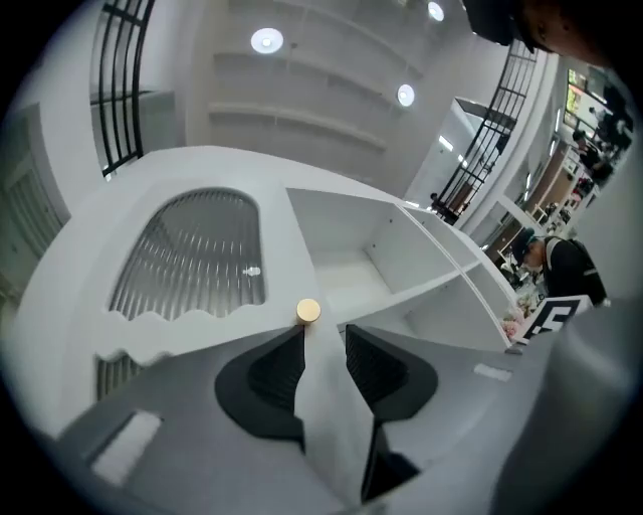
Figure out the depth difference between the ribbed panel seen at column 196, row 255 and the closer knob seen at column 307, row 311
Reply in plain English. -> Subtracting the depth of the knob seen at column 307, row 311 from that of the ribbed panel seen at column 196, row 255 gives 2.3 cm.
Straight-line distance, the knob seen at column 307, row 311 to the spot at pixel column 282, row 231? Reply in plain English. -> The vector from the knob seen at column 307, row 311 to the spot at pixel column 282, row 231 has a length of 11.7 cm.
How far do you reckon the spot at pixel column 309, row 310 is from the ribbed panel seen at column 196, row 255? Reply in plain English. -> distance from the spot at pixel column 309, row 310 to the ribbed panel seen at column 196, row 255 is roughly 14.3 cm
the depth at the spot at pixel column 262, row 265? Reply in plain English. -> From the viewpoint of this photo, the spot at pixel column 262, row 265 is 15.5 cm away.
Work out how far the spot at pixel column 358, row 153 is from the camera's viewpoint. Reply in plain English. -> In this image, the depth of the spot at pixel column 358, row 153 is roughly 416.8 cm.
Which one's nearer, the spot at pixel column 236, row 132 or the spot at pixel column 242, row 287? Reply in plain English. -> Of the spot at pixel column 236, row 132 and the spot at pixel column 242, row 287, nearest the camera position is the spot at pixel column 242, row 287.
